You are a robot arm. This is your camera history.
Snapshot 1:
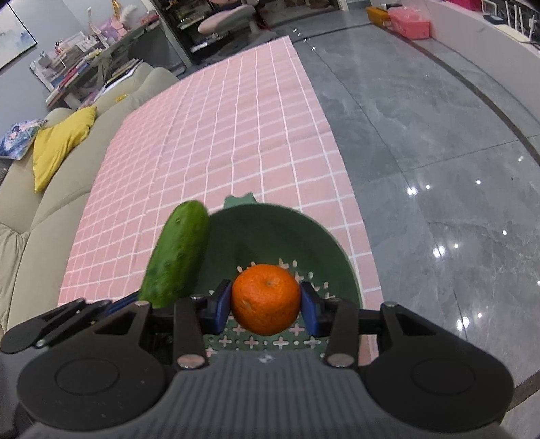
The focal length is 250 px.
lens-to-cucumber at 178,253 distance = 15.9 cm
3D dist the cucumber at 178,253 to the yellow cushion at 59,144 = 131.5 cm
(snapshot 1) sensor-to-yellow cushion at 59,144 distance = 91.3 cm
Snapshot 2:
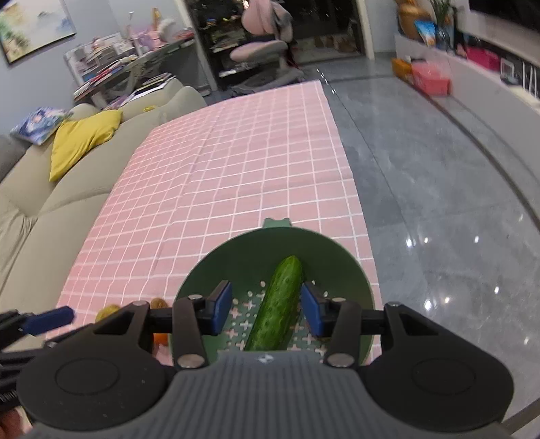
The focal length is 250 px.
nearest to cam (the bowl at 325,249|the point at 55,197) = the bowl at 325,249
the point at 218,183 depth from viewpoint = 50.5 cm
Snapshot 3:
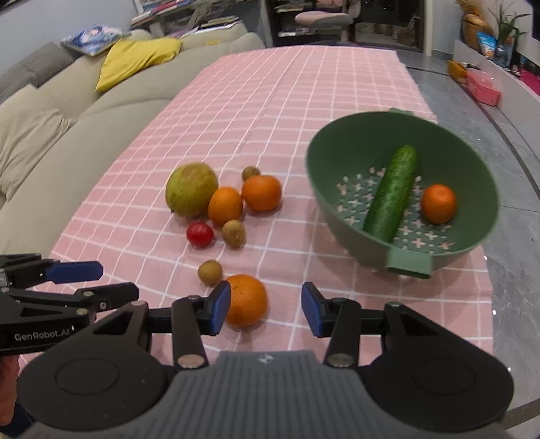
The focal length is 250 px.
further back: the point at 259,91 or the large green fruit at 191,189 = the point at 259,91
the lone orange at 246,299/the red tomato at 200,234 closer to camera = the lone orange
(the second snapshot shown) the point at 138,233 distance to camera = 47.2 cm
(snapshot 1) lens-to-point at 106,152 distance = 70.8 cm
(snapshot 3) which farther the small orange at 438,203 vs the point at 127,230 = the point at 127,230
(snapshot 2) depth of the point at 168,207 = 50.0 cm
